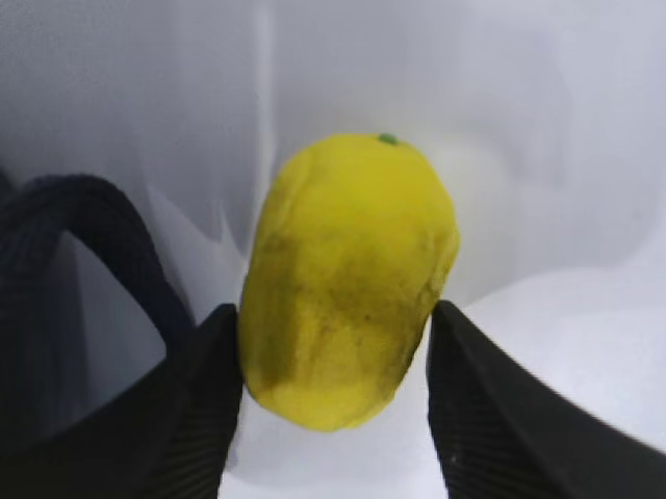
Looking at the lemon at pixel [348, 282] and the loop handle at pixel [73, 250], the camera sits closer to the lemon.
The photo places the point at [142, 198] at a depth of 157 millimeters.
Of the point at [305, 140] and the point at [186, 396], the lower depth value goes to the point at [186, 396].
The segment joining the lemon at pixel [348, 282] and the loop handle at pixel [73, 250] has a length of 106 millimeters.
The distance from the point at [254, 53] to the point at [305, 140] is 25 millimeters.
The photo places the point at [254, 53] at a depth of 131 millimeters.
